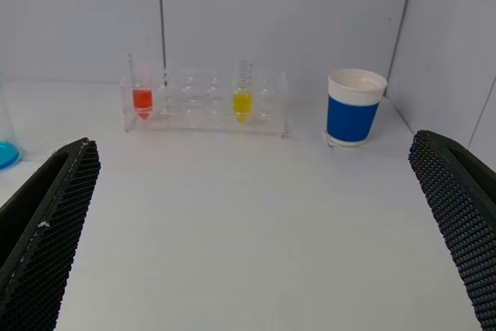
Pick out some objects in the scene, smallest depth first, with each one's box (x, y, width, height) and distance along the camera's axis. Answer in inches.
1. blue and white cup: [326, 69, 61, 78]; 21.1 in
2. plastic test tube: [232, 60, 21, 65]; 22.9 in
3. plastic test tube: [129, 55, 24, 65]; 23.5 in
4. clear test tube rack: [120, 61, 168, 76]; 25.9 in

